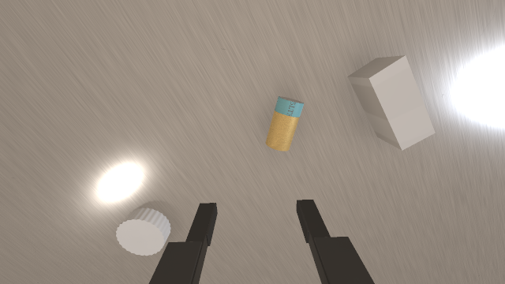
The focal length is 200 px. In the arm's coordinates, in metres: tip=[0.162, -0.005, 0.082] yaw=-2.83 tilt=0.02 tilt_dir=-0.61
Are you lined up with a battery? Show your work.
Battery: at (284, 123)
Spot straight below the gripper: (255, 174)
Error right in the picture: about 0.029 m
Error up in the picture: about 0.068 m
Picture right, in the arm's axes = (cos(yaw), sin(yaw)) = (cos(-2.83), sin(-2.83)) = (-0.952, -0.307)
Picture up, in the arm's axes = (-sin(yaw), cos(yaw)) = (0.307, -0.952)
Move = error right * picture right + error up * picture up = 0.029 * (-0.952, -0.307) + 0.068 * (0.307, -0.952) = (-0.007, -0.074) m
Target = tip + move = (0.162, -0.005) + (-0.007, -0.074) = (0.155, -0.079) m
Length of the move = sqrt((-0.007)^2 + (-0.074)^2) = 0.074 m
Lined up (within 0.02 m)? 0.074 >= 0.02, so no
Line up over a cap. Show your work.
Cap: at (144, 231)
Spot straight below the gripper: (255, 174)
Error right in the picture: about -0.139 m
Error up in the picture: about -0.063 m
Picture right, in the arm's axes = (cos(yaw), sin(yaw)) = (cos(-2.83), sin(-2.83)) = (-0.952, -0.307)
Picture up, in the arm's axes = (-sin(yaw), cos(yaw)) = (0.307, -0.952)
Move = error right * picture right + error up * picture up = -0.139 * (-0.952, -0.307) + (-0.063) * (0.307, -0.952) = (0.113, 0.103) m
Target = tip + move = (0.162, -0.005) + (0.113, 0.103) = (0.275, 0.098) m
Length of the move = sqrt(0.113^2 + 0.103^2) = 0.153 m
Lined up before the move (within 0.02 m)? 0.153 >= 0.02, so no
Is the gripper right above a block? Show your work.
Block: at (392, 101)
Spot straight below the gripper: (255, 174)
Error right in the picture: about 0.118 m
Error up in the picture: about 0.088 m
Picture right, in the arm's axes = (cos(yaw), sin(yaw)) = (cos(-2.83), sin(-2.83)) = (-0.952, -0.307)
Picture up, in the arm's axes = (-sin(yaw), cos(yaw)) = (0.307, -0.952)
Move = error right * picture right + error up * picture up = 0.118 * (-0.952, -0.307) + 0.088 * (0.307, -0.952) = (-0.085, -0.120) m
Target = tip + move = (0.162, -0.005) + (-0.085, -0.120) = (0.077, -0.125) m
Length of the move = sqrt((-0.085)^2 + (-0.120)^2) = 0.147 m
Lined up (within 0.02 m)? 0.147 >= 0.02, so no
